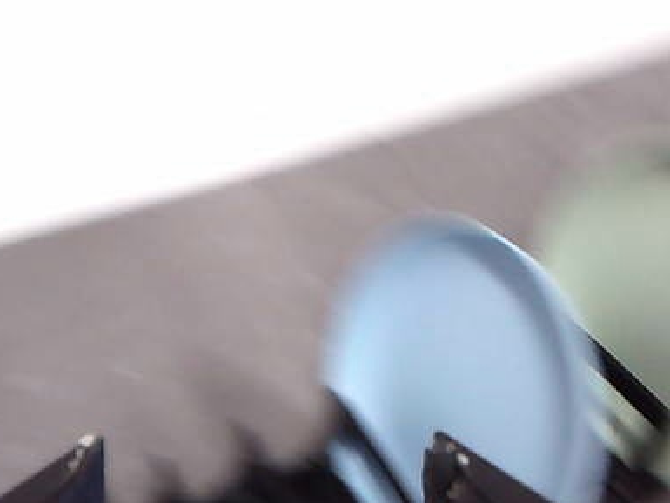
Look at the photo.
1. Can you estimate how far the surface at [446, 119] is from the surface at [213, 162]? No need to be exact. Reply in plain English.
About 28 centimetres, straight-line.
2. How much distance lies between the surface at [113, 272] and the surface at [18, 489], point to point? No need to be exact. Reply in plain English.
I get 64 centimetres.
3. Distance of the surface at [573, 23] from the lens? No need to be exact. Reply in plain English.
It's 97 centimetres away.
